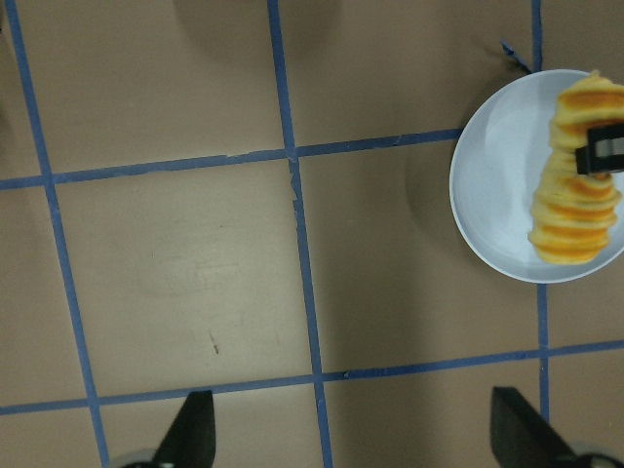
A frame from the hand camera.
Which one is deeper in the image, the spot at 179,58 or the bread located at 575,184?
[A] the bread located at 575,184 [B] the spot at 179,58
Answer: B
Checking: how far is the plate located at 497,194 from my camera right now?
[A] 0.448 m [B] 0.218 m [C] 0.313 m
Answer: A
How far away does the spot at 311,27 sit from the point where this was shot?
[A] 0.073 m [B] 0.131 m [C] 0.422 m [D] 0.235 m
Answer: C
